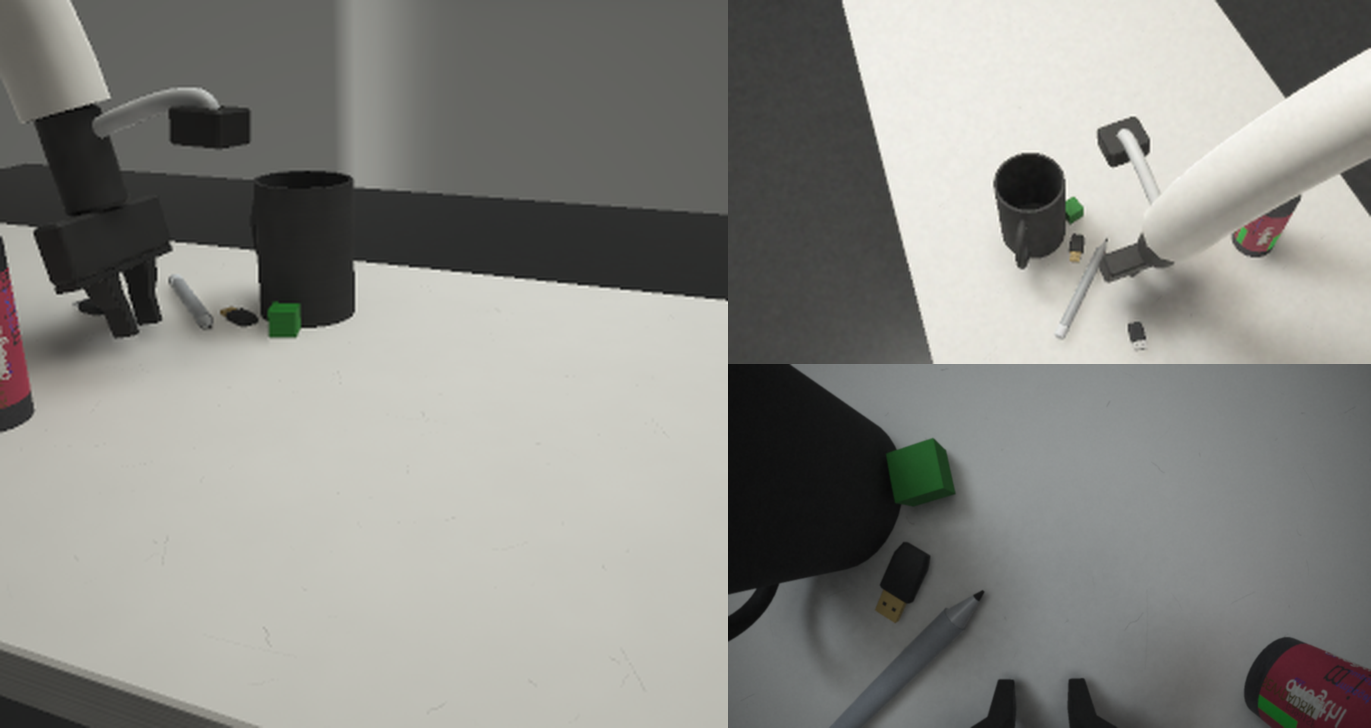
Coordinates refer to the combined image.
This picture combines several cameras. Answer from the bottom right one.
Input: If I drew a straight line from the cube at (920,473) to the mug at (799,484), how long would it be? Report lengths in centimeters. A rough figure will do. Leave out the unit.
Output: 6
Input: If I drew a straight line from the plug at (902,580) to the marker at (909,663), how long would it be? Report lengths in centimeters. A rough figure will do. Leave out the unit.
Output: 4
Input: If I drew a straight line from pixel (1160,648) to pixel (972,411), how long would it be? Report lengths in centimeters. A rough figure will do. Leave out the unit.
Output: 14
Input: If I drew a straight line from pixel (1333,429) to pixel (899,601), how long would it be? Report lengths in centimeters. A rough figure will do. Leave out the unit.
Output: 28
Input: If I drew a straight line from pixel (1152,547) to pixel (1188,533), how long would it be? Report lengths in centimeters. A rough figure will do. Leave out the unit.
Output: 2
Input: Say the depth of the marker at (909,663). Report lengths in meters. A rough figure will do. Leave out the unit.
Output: 0.13
